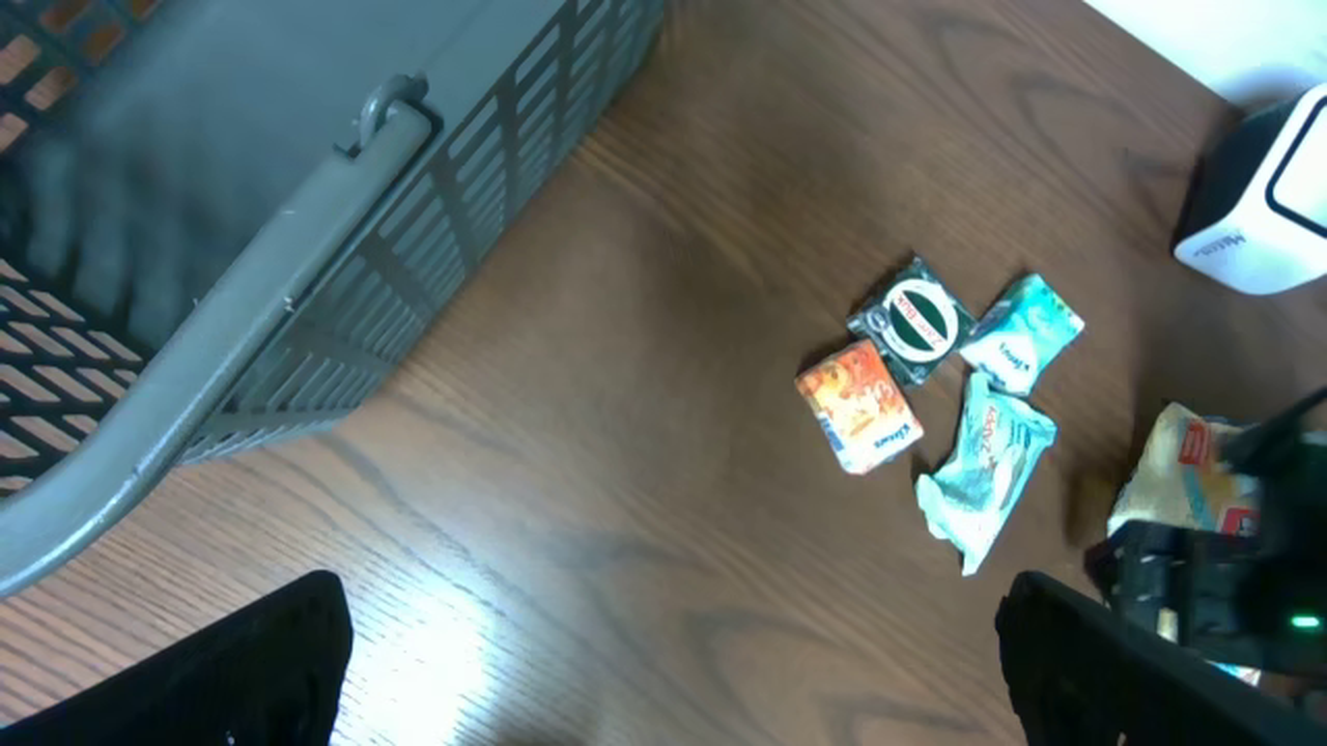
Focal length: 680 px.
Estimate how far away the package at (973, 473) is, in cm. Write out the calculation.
Actual size ≈ 10.7 cm
Opposite edges: (938, 535), (1017, 399)
Size in the image = √((1017 − 938)² + (535 − 399)²) = 157 px
Depth = focal length × actual size ÷ size in the image = 680 × 10.7 ÷ 157 = 46.3 cm
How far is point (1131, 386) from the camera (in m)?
0.50
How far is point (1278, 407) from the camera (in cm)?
51.3
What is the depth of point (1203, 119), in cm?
53.6
